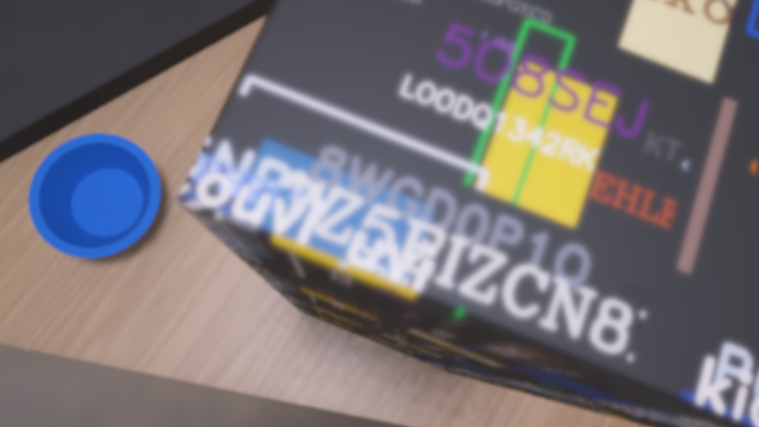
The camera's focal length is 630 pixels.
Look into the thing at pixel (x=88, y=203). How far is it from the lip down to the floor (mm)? 17 millimetres
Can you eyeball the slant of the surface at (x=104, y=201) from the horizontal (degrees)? 0°
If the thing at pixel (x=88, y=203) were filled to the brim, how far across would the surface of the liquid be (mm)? 51 millimetres
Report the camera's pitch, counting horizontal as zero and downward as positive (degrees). 78°
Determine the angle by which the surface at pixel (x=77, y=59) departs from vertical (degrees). 90°
